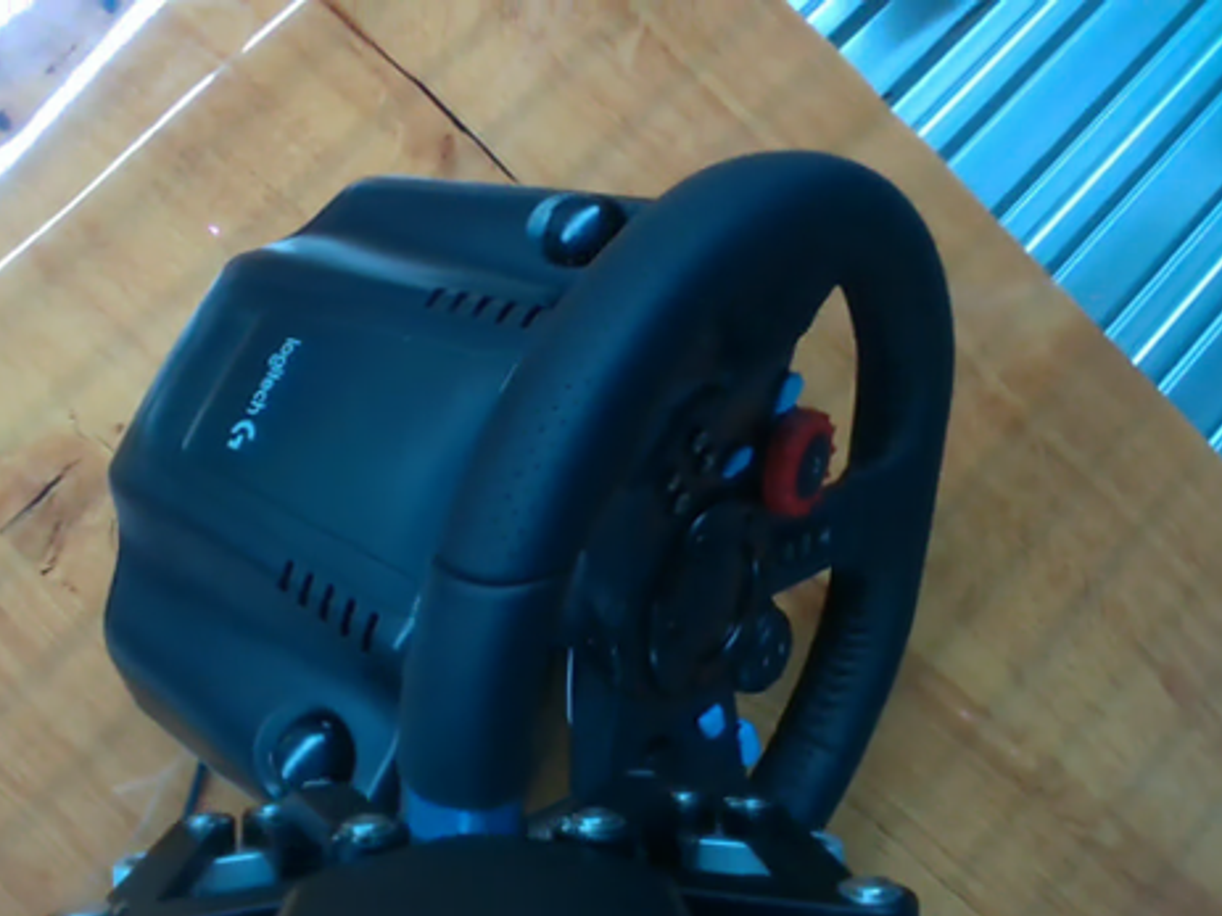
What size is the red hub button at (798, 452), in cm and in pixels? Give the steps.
True span ≈ 3.4 cm
Opposite edges: (783, 514), (810, 409)
Span in the image = √((810 - 783)² + (514 - 409)²) = 108 px
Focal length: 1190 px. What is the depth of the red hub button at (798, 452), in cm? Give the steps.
Distance from the camera = focal length × true span / span in the image = 1190 × 3.4 / 108 = 37.5 cm
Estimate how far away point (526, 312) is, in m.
0.39
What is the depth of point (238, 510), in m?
0.41
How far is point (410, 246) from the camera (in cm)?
44.0
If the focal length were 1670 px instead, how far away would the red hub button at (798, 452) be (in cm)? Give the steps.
Distance from the camera = focal length × true span / span in the image = 1670 × 3.4 / 108 = 52.6 cm
